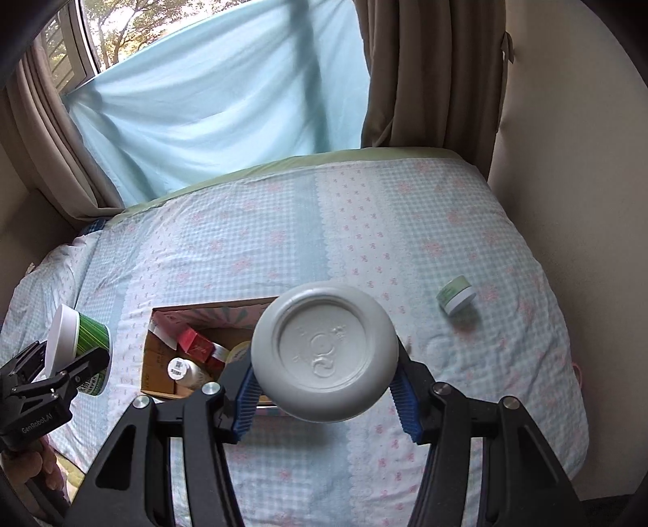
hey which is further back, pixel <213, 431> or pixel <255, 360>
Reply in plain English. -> pixel <255, 360>
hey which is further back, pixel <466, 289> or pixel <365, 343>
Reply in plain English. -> pixel <466, 289>
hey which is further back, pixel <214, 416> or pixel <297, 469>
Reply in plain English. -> pixel <297, 469>
